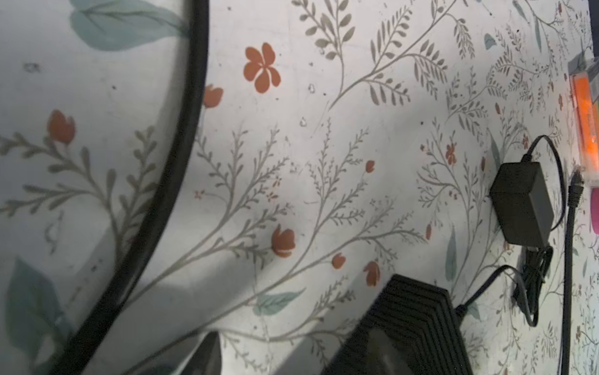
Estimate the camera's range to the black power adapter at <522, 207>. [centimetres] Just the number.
23.5
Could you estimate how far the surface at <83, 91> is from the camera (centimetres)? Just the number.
8.3
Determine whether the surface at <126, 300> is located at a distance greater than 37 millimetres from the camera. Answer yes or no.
Yes
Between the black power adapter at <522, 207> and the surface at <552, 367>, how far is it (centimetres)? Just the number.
20.0
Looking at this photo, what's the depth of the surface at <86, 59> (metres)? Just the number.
0.083
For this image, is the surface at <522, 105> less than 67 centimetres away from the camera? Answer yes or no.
Yes
